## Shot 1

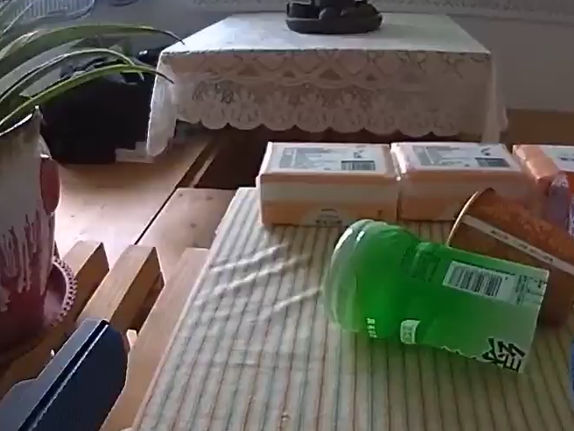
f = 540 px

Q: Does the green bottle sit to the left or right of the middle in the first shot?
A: right
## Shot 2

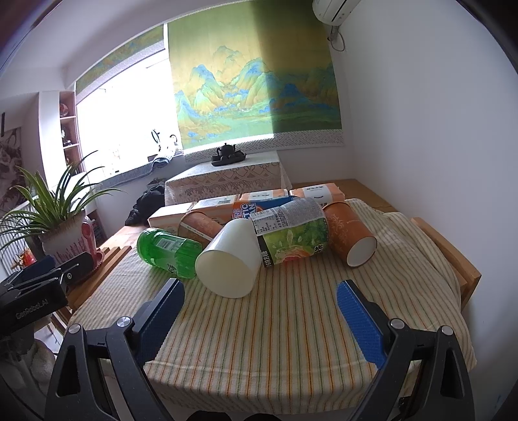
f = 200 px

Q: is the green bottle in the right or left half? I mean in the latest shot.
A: left
